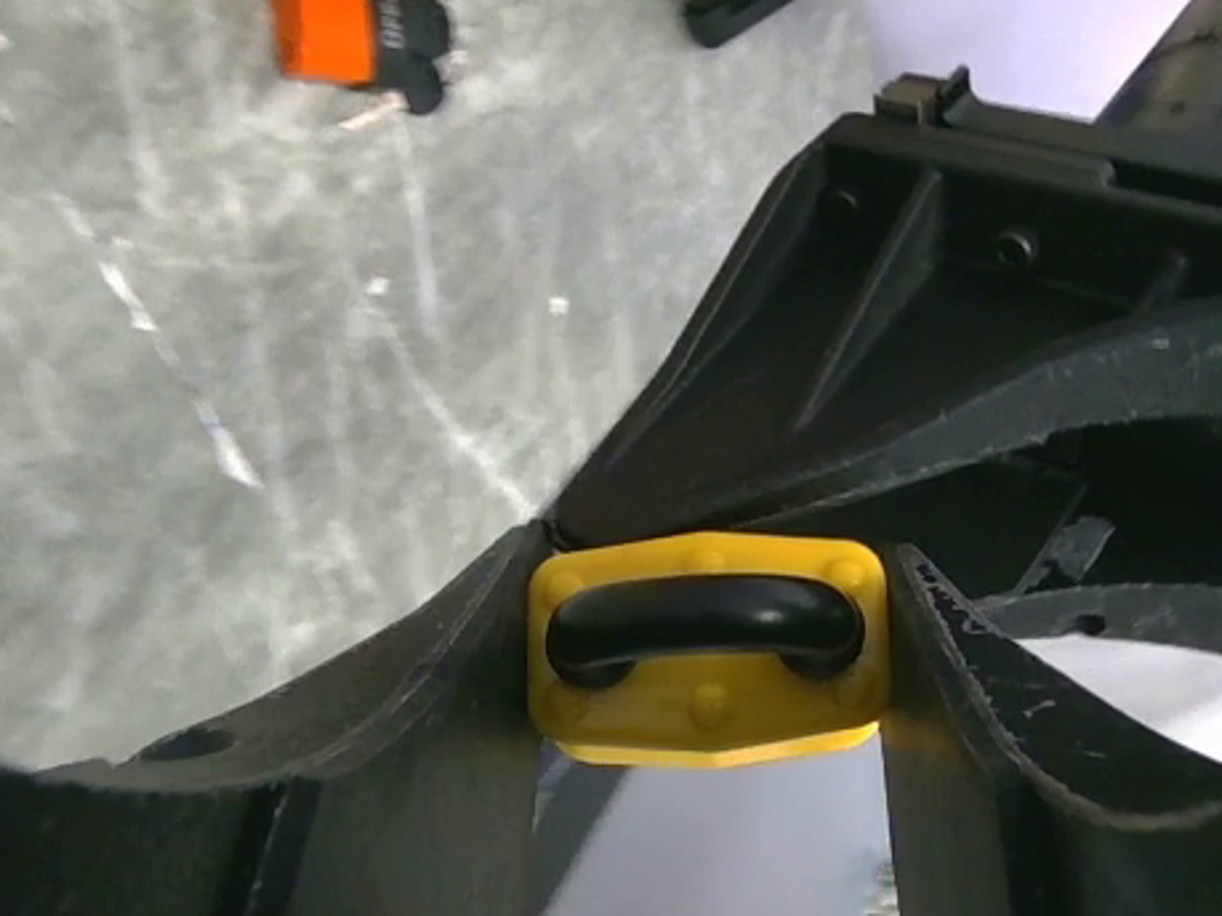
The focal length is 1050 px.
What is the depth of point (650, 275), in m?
0.557
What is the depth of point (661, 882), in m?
0.587
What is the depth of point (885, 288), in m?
0.157
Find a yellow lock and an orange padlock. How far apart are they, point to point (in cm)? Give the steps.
Yellow lock: at (693, 709), depth ~ 12.5 cm
Orange padlock: at (350, 30), depth ~ 35.5 cm
Difference across the image ~ 21.9 cm
Depth difference = 35.5 - 12.5 = 23.0 cm
Total distance = sqrt(difference across the image**2 + depth difference**2) = sqrt(21.9**2 + 23.0**2) = 31.8 cm
